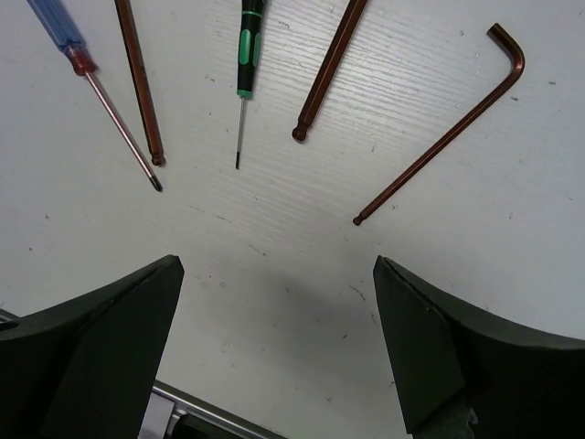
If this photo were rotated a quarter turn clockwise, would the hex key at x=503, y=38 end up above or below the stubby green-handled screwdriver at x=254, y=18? Below.
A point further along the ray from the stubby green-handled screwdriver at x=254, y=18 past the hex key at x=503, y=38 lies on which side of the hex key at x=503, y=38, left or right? Right.
